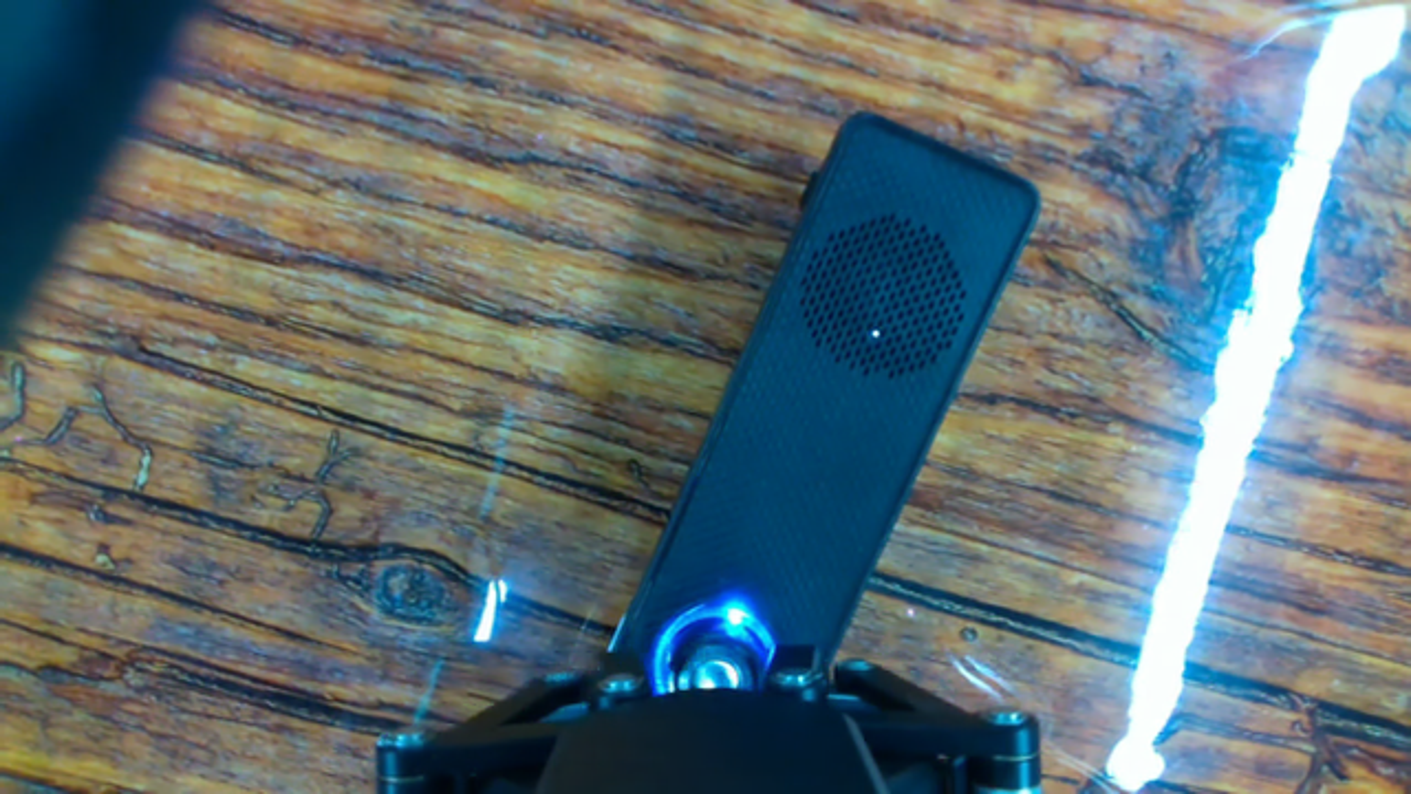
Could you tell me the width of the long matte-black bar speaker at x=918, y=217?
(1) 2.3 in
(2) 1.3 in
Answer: (1)
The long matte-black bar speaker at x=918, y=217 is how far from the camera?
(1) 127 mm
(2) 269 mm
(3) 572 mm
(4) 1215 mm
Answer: (2)
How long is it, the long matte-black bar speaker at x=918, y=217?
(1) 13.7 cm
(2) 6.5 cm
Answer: (1)
